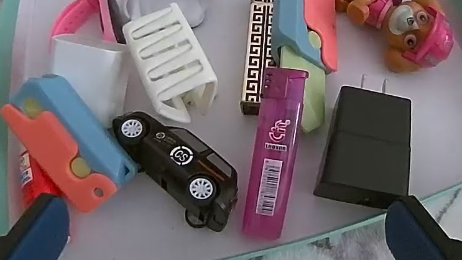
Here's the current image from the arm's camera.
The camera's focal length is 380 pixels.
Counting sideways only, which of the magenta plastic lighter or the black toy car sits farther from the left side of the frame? The magenta plastic lighter
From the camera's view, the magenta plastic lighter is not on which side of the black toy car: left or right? Left
